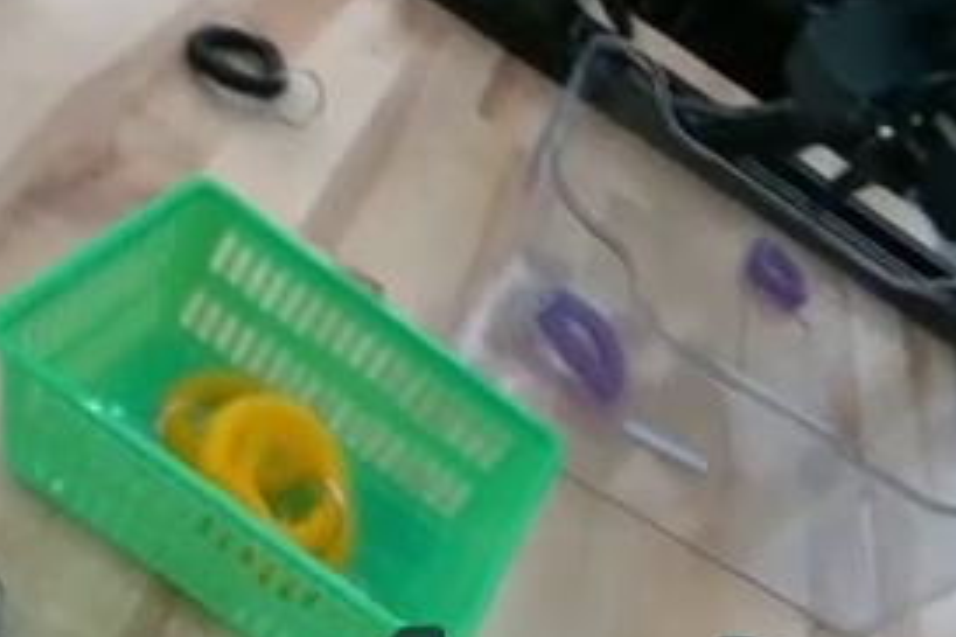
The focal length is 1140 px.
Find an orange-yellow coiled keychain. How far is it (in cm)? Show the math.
Location: (246, 435)
Edge pixels: (180, 386), (355, 514)
Apparent size = √((355 − 180)² + (514 − 386)²) = 217 px
Real size ≈ 7.5 cm
Distance from the camera = focal length × real size ÷ apparent size = 1140 × 7.5 ÷ 217 = 39.4 cm
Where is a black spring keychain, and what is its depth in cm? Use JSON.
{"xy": [239, 61], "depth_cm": 53.5}
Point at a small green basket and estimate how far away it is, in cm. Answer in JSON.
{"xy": [190, 295], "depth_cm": 39.9}
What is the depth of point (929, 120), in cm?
56.0
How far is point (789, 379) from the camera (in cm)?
62.9
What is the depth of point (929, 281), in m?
0.787
